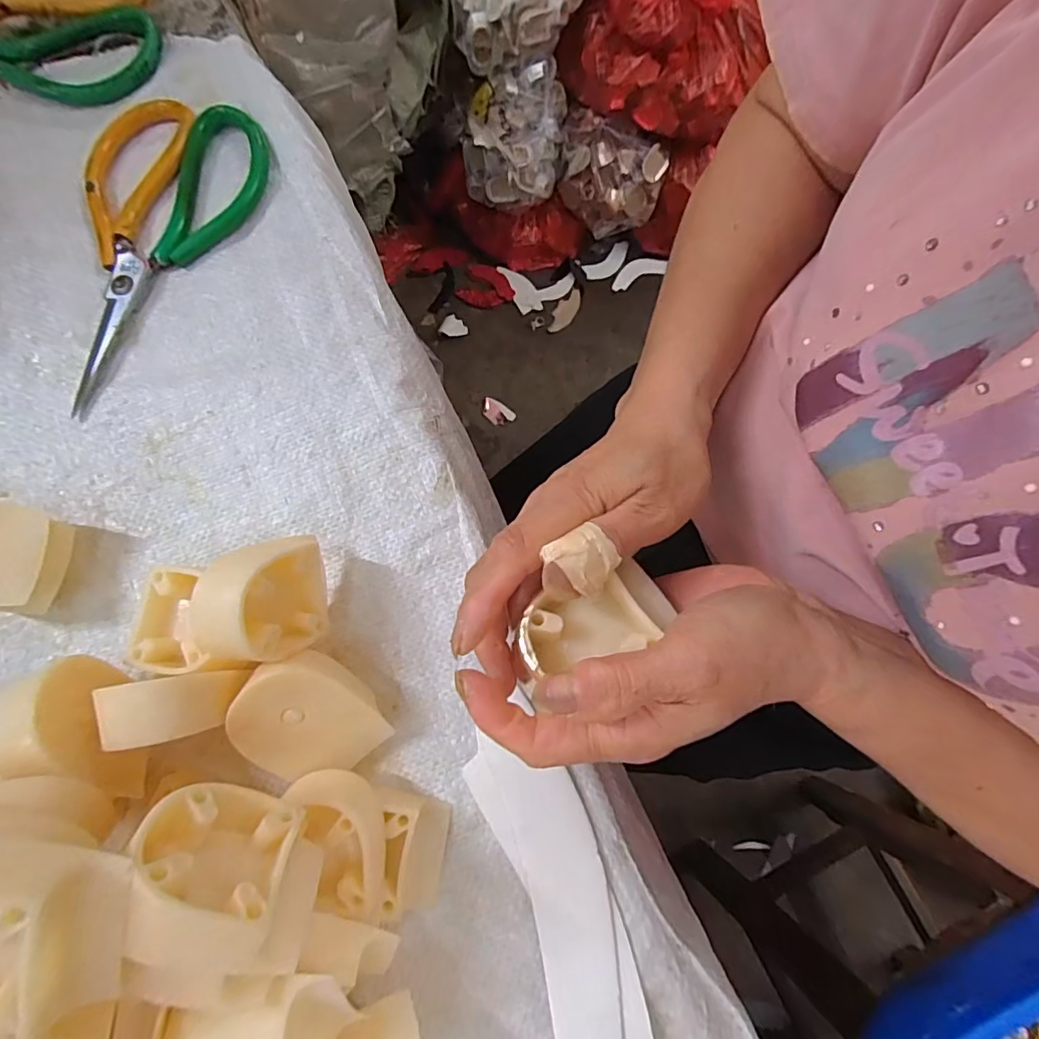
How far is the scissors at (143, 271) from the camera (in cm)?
29.7
